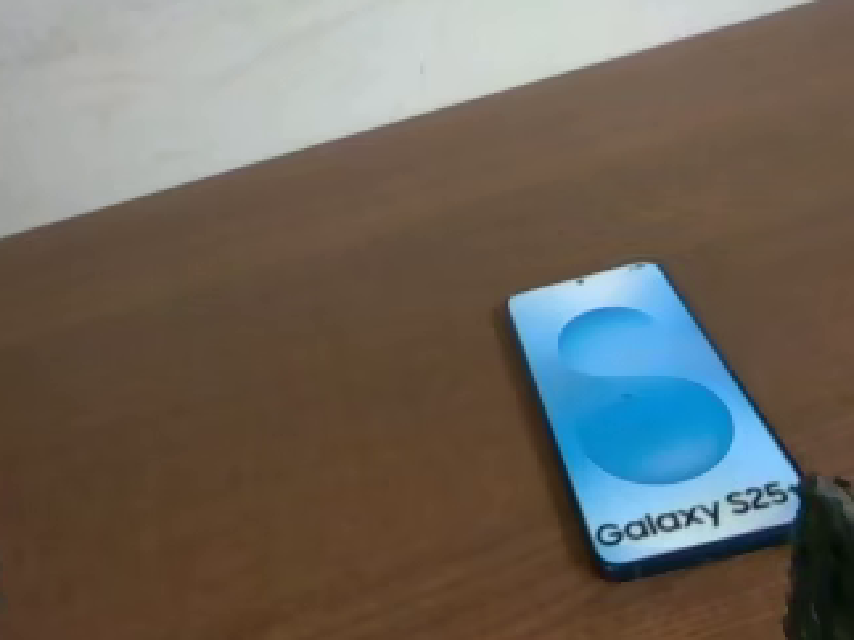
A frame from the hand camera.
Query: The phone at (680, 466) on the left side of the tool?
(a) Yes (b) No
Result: (b)
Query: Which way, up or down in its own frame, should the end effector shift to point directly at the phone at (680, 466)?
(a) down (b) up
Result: (a)
